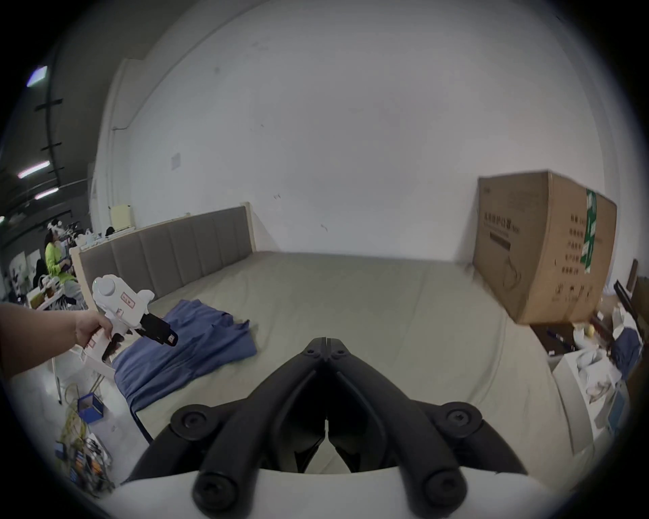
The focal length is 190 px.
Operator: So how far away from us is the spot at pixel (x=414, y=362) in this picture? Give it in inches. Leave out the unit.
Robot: 14.8
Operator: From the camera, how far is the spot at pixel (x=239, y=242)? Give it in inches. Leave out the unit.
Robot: 49.7
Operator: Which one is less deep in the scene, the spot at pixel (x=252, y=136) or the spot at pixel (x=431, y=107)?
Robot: spot at pixel (x=431, y=107)
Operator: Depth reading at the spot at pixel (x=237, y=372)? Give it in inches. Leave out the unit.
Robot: 14.8
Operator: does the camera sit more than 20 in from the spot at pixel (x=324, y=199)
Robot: yep
